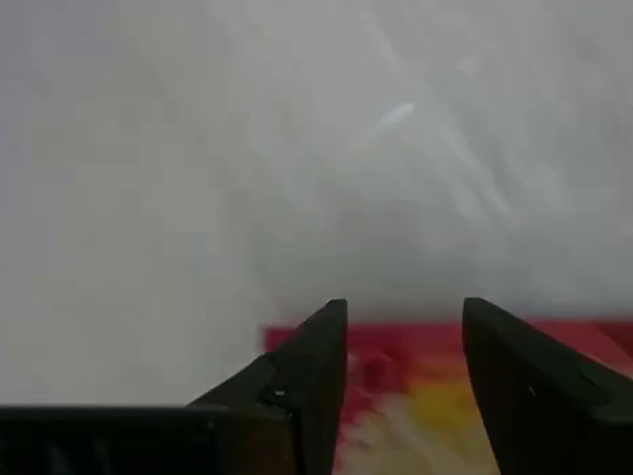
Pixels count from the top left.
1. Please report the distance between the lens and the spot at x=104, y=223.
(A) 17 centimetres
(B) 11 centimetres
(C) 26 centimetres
(A) 17 centimetres
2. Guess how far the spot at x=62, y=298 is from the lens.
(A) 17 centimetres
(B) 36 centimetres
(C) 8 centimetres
(A) 17 centimetres
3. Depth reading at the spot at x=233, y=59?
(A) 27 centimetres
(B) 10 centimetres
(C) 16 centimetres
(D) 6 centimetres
(C) 16 centimetres
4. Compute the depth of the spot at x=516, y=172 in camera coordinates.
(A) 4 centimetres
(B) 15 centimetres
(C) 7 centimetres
(B) 15 centimetres
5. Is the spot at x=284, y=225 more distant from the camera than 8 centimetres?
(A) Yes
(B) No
(A) Yes
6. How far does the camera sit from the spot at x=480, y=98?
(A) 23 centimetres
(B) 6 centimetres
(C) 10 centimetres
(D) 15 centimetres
(D) 15 centimetres
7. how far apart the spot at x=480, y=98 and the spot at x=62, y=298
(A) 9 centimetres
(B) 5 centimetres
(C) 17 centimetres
(C) 17 centimetres
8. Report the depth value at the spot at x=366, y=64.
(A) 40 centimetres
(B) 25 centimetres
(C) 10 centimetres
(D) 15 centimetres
(D) 15 centimetres
